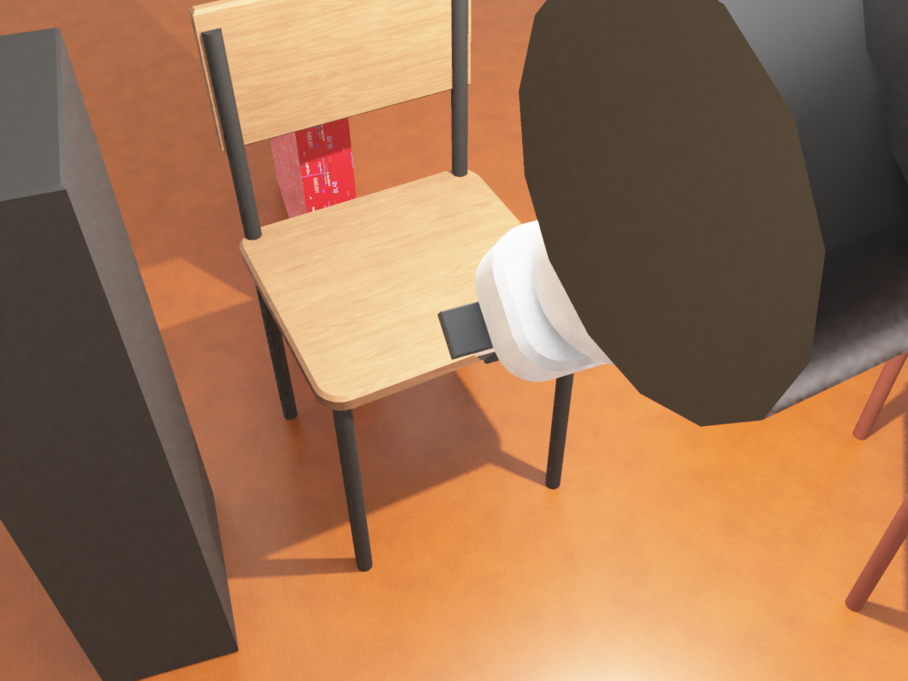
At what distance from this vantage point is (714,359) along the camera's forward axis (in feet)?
0.597

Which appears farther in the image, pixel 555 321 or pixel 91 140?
pixel 91 140

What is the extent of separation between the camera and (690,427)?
1833 mm

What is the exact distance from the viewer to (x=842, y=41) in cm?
14.8

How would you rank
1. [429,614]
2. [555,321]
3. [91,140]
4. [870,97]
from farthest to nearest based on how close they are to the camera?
[429,614], [91,140], [555,321], [870,97]

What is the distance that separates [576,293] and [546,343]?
0.261 feet

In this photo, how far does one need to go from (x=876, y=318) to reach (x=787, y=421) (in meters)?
1.790

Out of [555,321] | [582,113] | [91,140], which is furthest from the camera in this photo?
[91,140]

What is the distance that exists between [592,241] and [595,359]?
0.323ft

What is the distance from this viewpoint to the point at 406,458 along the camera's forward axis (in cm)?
178.7

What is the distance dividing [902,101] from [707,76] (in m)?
0.030

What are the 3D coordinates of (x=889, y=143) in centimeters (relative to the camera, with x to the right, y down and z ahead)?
(6.9, -3.1, 14.8)

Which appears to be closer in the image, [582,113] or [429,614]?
[582,113]

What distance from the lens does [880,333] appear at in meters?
0.164

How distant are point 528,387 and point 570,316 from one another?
1630mm

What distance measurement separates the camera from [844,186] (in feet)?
0.477

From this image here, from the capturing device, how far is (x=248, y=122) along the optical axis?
1396 millimetres

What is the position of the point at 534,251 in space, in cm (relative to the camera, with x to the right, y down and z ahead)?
(2.6, -2.9, 30.4)

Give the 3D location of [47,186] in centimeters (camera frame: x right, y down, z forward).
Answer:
(-37.1, -14.0, 85.3)

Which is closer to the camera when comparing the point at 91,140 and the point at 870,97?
the point at 870,97

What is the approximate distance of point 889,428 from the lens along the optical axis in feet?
5.998

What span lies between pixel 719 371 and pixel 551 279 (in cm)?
11.1

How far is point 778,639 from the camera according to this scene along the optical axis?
60.00 inches
